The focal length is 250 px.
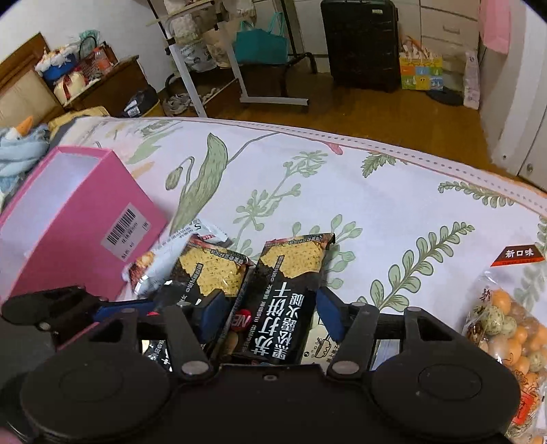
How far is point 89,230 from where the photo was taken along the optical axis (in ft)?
0.624

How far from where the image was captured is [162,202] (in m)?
0.294

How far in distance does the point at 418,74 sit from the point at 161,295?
1.511 m

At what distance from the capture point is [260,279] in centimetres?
16.0

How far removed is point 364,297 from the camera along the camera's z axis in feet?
0.572

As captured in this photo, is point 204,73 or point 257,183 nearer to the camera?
point 257,183

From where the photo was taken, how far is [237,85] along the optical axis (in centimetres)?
117.0

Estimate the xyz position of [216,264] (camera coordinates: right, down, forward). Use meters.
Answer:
(-0.037, 0.018, 0.176)

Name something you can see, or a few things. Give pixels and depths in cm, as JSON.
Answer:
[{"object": "open pink cardboard box", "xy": [85, 218], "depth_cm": 18.3}]

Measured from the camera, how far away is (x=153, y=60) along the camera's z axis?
1368mm

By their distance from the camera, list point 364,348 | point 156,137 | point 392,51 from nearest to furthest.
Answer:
1. point 364,348
2. point 156,137
3. point 392,51

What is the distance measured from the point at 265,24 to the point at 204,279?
68.32 inches

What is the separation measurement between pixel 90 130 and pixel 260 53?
956mm

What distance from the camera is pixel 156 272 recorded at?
0.663 feet

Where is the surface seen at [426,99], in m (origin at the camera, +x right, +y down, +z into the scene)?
(0.825, -0.733, 1.015)

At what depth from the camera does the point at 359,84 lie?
44.71 inches

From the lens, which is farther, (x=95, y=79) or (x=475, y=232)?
(x=95, y=79)

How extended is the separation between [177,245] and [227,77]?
153.2 cm
